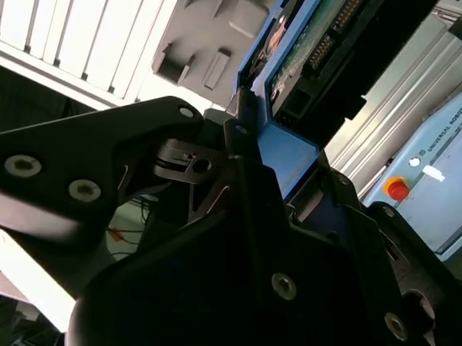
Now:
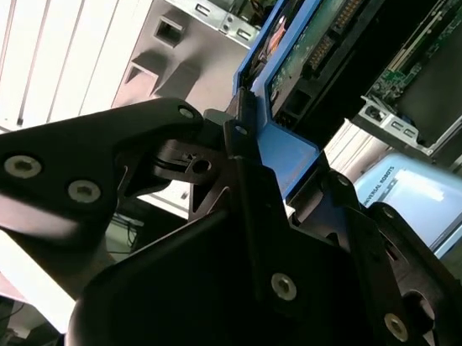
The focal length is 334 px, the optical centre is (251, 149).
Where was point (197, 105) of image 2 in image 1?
hidden
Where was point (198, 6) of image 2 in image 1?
out of view
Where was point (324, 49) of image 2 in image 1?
moved
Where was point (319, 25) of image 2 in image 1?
moved
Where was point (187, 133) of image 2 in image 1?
on the gripper
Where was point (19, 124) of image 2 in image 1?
[56, 65]
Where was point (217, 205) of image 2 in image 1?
on the gripper
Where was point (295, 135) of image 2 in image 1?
moved
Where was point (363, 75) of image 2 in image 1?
moved
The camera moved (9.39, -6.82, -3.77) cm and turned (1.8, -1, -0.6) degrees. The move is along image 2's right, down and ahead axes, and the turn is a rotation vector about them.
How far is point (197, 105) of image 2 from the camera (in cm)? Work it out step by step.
In image 1: hidden, so can't triangulate
Depth ≈ 47.6 cm
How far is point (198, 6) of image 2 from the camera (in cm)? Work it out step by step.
In image 1: out of view, so can't triangulate
Depth ≈ 26.3 cm
